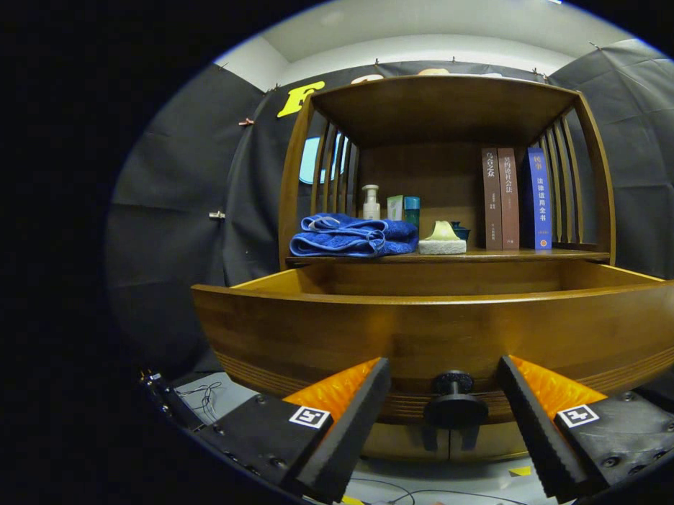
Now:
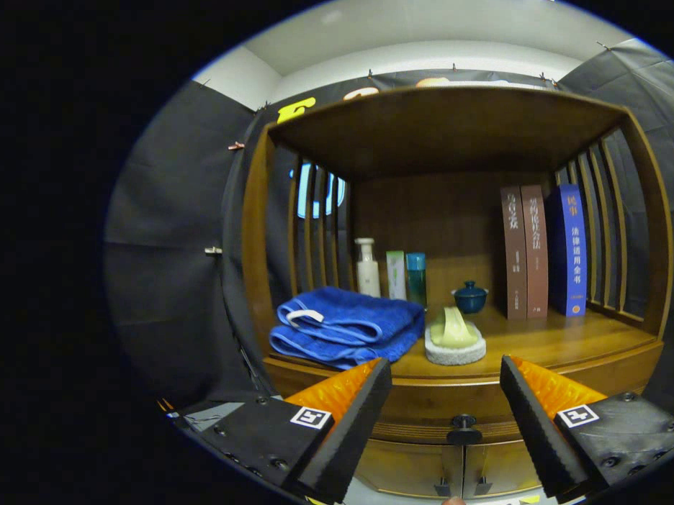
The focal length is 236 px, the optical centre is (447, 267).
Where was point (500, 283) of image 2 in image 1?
[480, 225]
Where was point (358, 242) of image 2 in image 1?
[365, 188]
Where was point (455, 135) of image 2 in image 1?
[449, 110]
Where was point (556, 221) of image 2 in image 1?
[526, 176]
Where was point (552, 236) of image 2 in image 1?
[523, 188]
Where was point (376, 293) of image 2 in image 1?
hidden
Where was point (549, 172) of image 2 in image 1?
[525, 146]
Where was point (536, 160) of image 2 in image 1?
[513, 134]
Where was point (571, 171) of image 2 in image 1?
[541, 142]
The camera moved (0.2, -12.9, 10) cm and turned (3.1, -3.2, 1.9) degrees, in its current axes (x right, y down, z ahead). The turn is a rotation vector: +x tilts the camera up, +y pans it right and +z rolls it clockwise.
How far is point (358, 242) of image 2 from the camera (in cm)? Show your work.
In image 1: (365, 188)
Lens distortion: too large to triangulate
Depth ≈ 45.1 cm
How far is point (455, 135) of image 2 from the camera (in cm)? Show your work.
In image 1: (449, 110)
Lens distortion: too large to triangulate
Depth ≈ 34.5 cm
